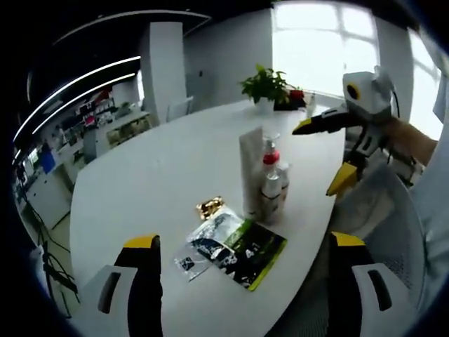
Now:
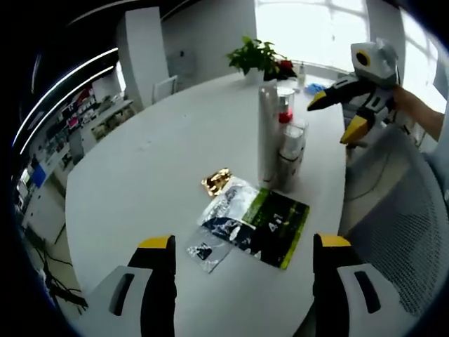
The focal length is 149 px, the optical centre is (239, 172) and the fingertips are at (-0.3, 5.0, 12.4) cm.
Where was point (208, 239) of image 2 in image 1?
[193, 254]
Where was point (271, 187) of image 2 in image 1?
[255, 219]
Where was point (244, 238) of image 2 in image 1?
[223, 259]
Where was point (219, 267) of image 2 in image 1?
[198, 279]
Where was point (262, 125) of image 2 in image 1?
[244, 168]
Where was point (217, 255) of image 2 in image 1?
[198, 269]
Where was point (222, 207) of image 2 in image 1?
[210, 230]
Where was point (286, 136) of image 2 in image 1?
[267, 178]
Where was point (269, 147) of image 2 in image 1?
[251, 186]
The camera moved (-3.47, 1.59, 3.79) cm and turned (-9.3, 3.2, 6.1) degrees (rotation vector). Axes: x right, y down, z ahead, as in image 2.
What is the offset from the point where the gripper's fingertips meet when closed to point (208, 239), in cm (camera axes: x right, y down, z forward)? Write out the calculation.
In image 1: (193, 254)
Lens distortion: too large to triangulate
Depth by eye ≈ 21.3 cm
Right of the camera ≈ -4.8 cm
Down from the camera ≈ 10.3 cm
Offset = (right, down, depth) - fingertips = (-4.8, 10.3, 21.3) - (-0.3, 5.0, 12.4) = (-4.5, 5.3, 8.9) cm
Between the fingers? no
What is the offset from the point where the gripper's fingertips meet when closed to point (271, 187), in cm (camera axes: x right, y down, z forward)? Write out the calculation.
In image 1: (255, 219)
Lens distortion: small
Without the rotation = (255, 219) rotated by (9.3, -3.2, -6.1) degrees = (250, 192)
Disparity in x = 250 - 271 = -21 px
Pixels from centre = 250 - 239 = 11 px
Depth = (focal length * move right - pixels from centre * move ahead) / disparity = (149 * (-3.47) - 11 * 3.79) / (-21) = (-517.03 - 41.69) / (-21) = -558.72 / (-21) = 26.6 cm
Right of the camera ≈ 5.9 cm
Down from the camera ≈ 2.6 cm
Offset = (right, down, depth) - fingertips = (5.9, 2.6, 26.6) - (-0.3, 5.0, 12.4) = (6.2, -2.4, 14.2) cm
Between the fingers? no
